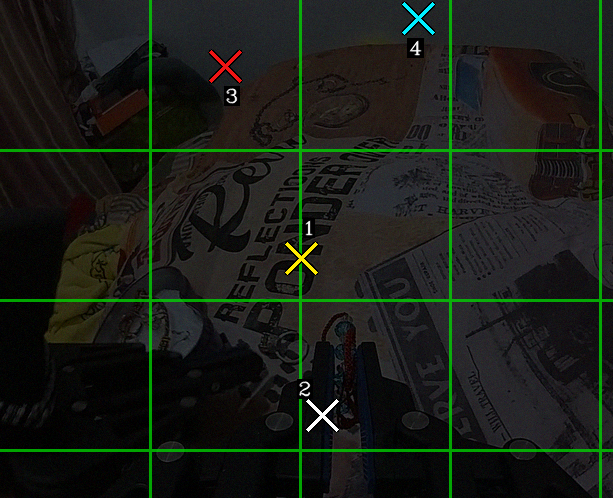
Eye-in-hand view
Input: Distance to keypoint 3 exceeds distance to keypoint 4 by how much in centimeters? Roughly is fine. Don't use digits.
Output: Forty-eight centimetres.
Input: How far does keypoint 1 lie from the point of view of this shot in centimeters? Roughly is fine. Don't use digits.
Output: Twenty-six centimetres.
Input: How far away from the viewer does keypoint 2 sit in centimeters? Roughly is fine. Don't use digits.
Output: Eight centimetres.
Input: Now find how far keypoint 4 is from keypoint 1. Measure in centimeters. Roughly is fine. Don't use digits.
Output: One hundred thirty-two centimetres.
